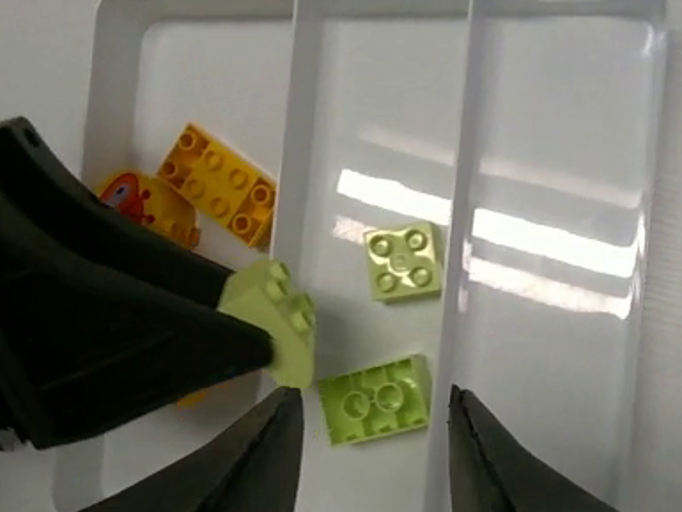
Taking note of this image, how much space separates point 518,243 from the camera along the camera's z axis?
0.313m

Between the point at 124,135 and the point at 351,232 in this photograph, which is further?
the point at 124,135

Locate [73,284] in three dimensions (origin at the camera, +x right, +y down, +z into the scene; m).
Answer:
(-0.084, 0.010, 0.228)

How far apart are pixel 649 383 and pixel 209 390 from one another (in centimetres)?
21.1

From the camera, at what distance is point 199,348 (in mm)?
242

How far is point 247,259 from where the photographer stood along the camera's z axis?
353 millimetres

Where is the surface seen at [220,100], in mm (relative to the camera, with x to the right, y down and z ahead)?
(-60, -78, 370)

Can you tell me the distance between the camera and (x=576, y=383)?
11.70 inches

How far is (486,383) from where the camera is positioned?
0.310 m

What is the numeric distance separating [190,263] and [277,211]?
0.201 feet

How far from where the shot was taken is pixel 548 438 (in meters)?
0.298

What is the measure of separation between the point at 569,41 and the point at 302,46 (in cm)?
12.3

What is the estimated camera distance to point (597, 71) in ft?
1.018

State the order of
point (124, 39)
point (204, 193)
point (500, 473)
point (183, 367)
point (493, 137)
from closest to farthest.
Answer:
point (500, 473) → point (183, 367) → point (493, 137) → point (204, 193) → point (124, 39)

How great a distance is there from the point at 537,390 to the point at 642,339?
0.051 m

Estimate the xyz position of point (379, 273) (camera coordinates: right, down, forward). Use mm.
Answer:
(18, 8, 309)

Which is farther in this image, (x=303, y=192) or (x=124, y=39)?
(x=124, y=39)

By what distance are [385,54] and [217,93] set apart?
9.0cm

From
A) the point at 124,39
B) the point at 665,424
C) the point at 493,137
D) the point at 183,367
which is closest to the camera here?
the point at 183,367

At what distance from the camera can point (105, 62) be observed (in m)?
0.365

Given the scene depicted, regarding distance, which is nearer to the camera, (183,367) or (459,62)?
(183,367)

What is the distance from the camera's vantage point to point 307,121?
34.7 centimetres

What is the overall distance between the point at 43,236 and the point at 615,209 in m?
0.227
